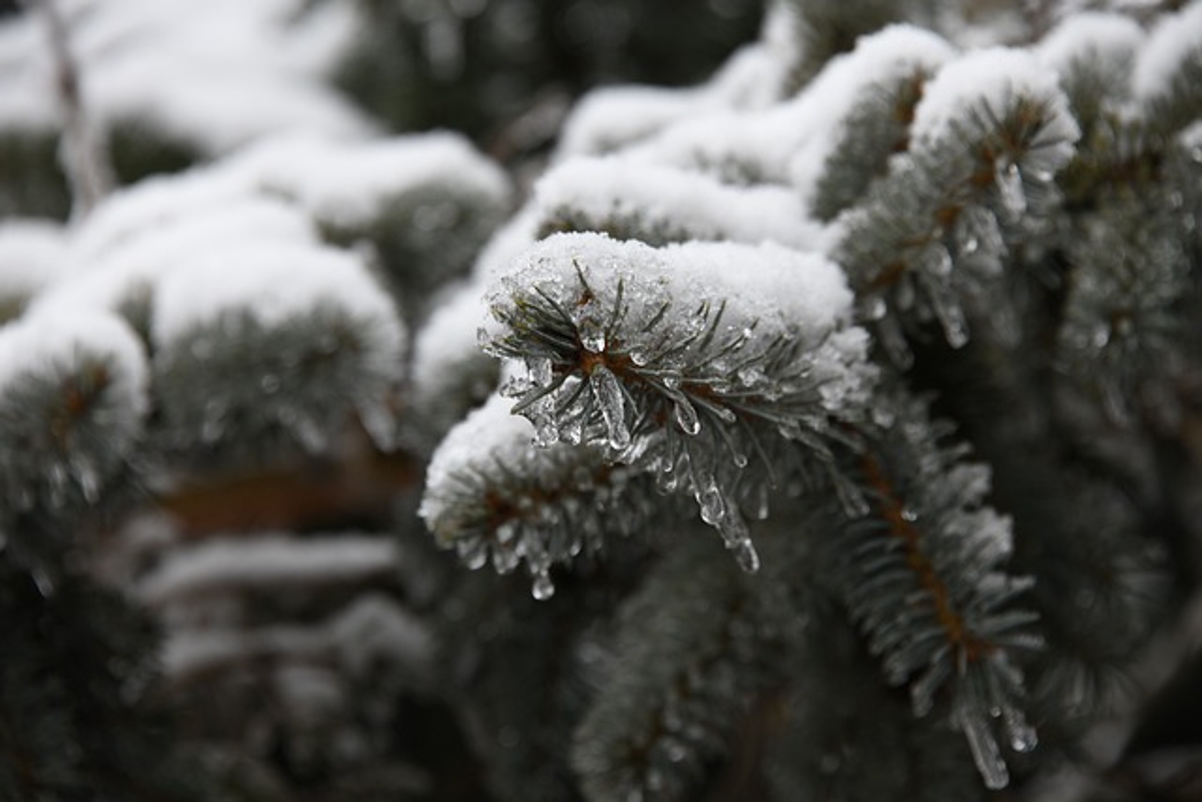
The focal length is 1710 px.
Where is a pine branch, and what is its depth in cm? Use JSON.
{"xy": [940, 586], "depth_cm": 42.8}
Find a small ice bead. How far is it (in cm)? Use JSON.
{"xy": [611, 406], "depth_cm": 35.8}
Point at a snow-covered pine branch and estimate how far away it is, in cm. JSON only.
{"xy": [682, 357], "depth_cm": 36.7}
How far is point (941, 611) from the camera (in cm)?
42.7
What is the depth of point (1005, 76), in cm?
42.6
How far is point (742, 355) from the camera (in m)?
0.378
